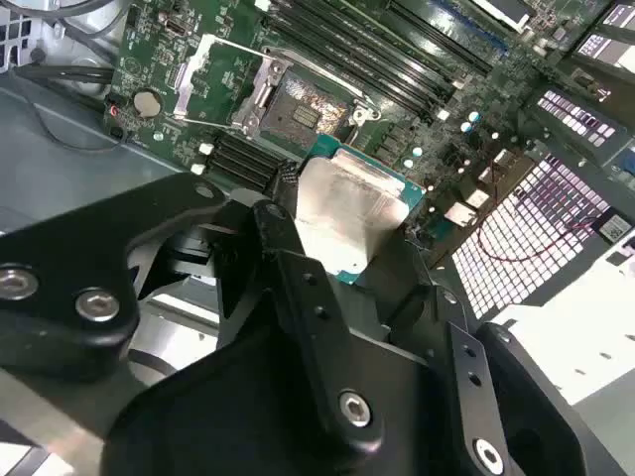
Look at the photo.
Q1. Which is nearer in depth, the spot at pixel x=122, y=435 or the spot at pixel x=268, y=86?
A1. The spot at pixel x=122, y=435.

Q2. How far away from the viewer does the spot at pixel x=323, y=451 sit?
A2. Roughly 2.3 inches.

Q3. From where this photo was taken, how far away is the spot at pixel x=188, y=433?
A3. Roughly 2.2 inches.

Q4. Find the distance between the spot at pixel x=141, y=105 and the camera.
A4. Roughly 12.0 inches.

Q5. Depth estimate for the spot at pixel x=214, y=110, please.
A5. Roughly 12.2 inches.

